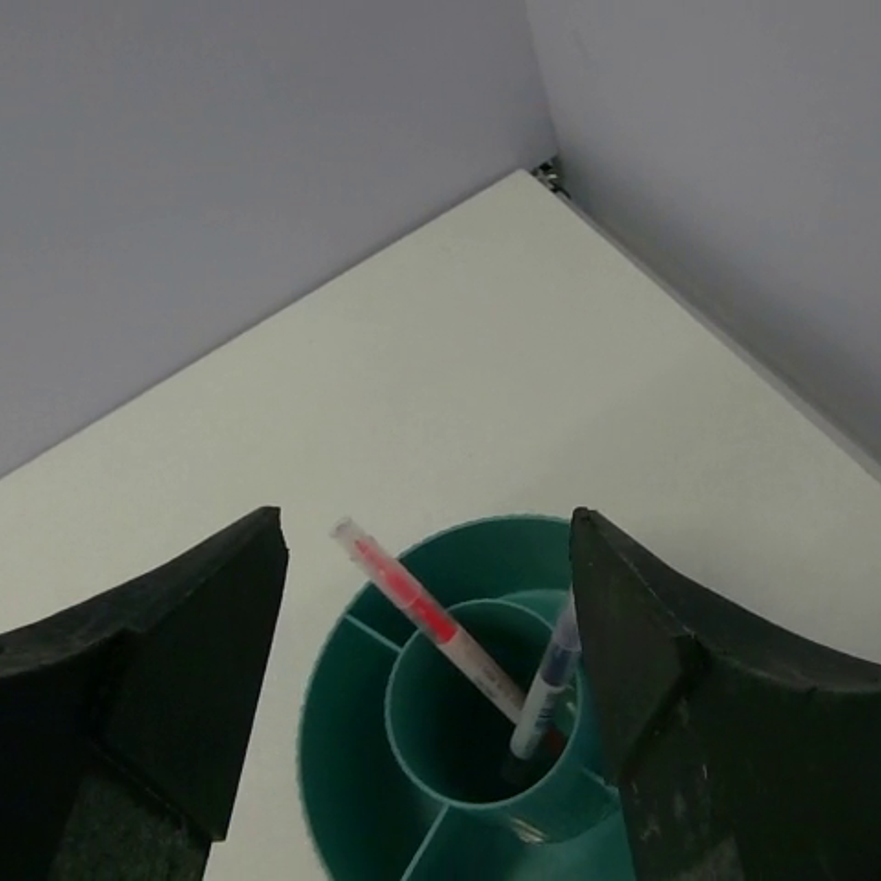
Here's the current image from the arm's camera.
Q1. Would the gripper have to move left or right to meet the container @ (331, 709)?
A1. left

Q2. Distance from the jaw tips to the pink pen @ (419, 606) along the approach axis in metres? Round it. Just the number.
A2. 0.02

Q3. Sideways move to line up with the grey pen @ (547, 689), please. Measure in metres. Round it. Just the number. Use signs: + is right.
A3. +0.03

Q4. i need the depth for the container @ (331, 709)
Measure in metres. Round it. Just the number.
A4. 0.27

Q5. So how far away from us is the grey pen @ (547, 689) in this picture in metres? Round it. Just the number.
A5. 0.21

